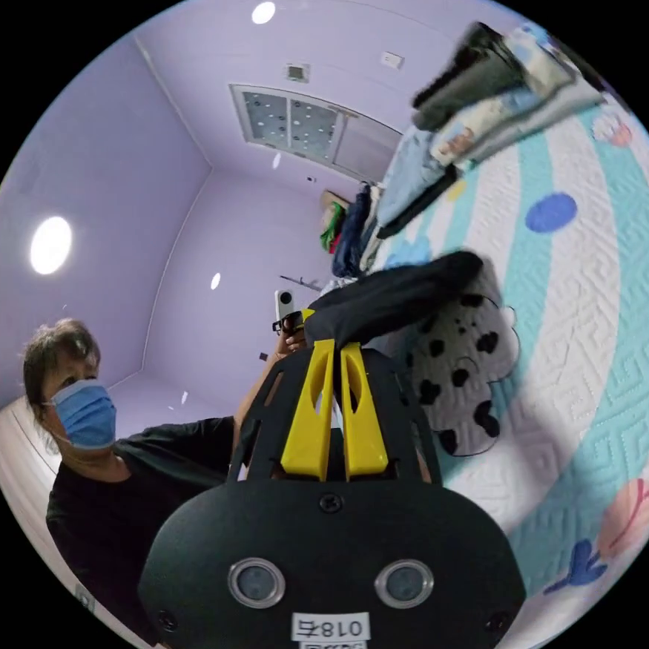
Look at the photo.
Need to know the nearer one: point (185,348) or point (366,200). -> Point (366,200)
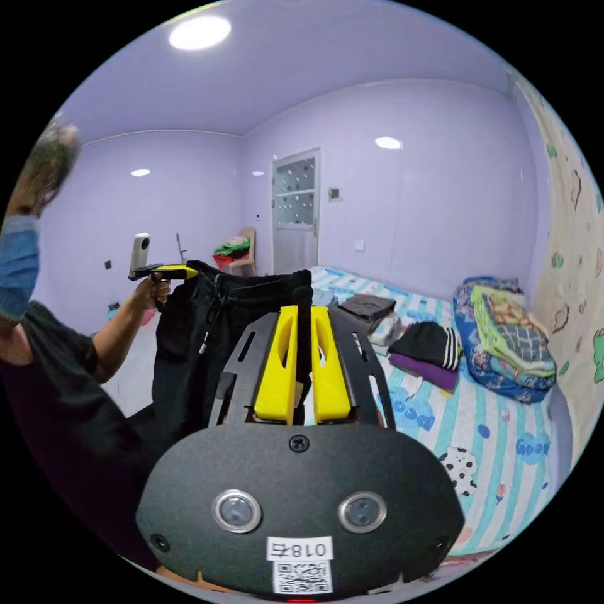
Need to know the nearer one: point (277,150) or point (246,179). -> Point (277,150)
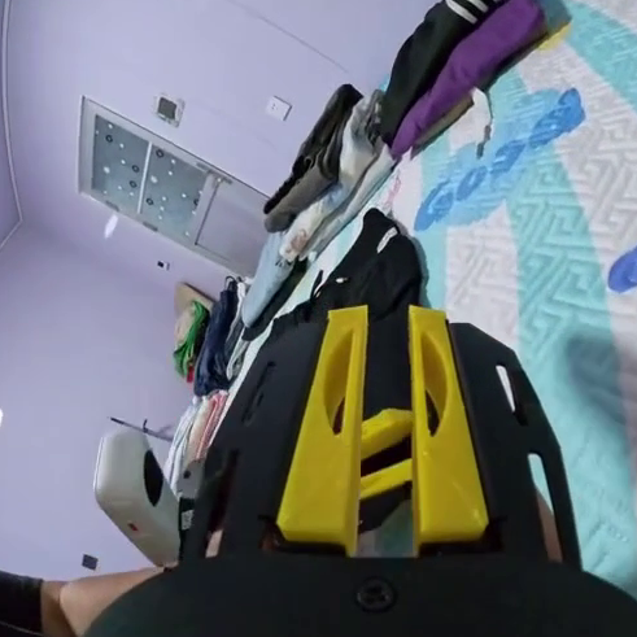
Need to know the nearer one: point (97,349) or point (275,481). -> Point (275,481)
